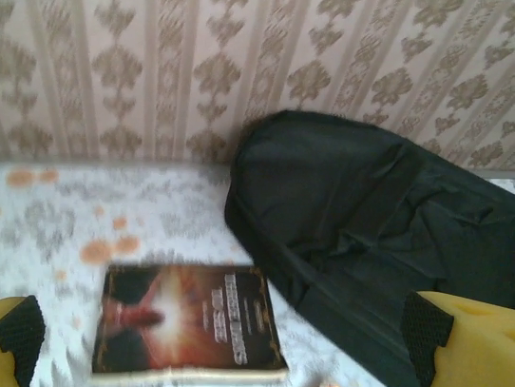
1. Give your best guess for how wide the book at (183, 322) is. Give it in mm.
140 mm or so.
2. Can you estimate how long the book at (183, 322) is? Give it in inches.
It comes to about 8.1 in.
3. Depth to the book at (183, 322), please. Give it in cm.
The camera is 43.0 cm from the book at (183, 322).
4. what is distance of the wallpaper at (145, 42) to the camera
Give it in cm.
Roughly 49.2 cm.
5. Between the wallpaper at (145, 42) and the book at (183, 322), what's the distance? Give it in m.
Around 0.359 m, point to point.
